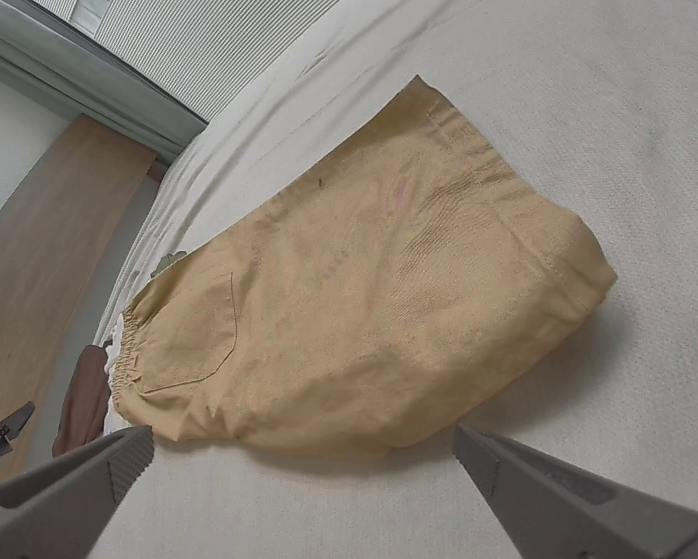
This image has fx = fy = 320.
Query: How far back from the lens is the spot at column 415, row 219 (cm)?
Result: approximately 20.2 cm
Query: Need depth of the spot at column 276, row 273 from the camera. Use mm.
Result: approximately 298 mm
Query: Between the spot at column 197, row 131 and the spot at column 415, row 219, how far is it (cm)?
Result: approximately 129.4 cm
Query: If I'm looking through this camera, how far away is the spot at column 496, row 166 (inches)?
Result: approximately 7.3 in
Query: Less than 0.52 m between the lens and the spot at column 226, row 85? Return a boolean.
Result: false
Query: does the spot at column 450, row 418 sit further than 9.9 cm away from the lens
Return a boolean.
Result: true
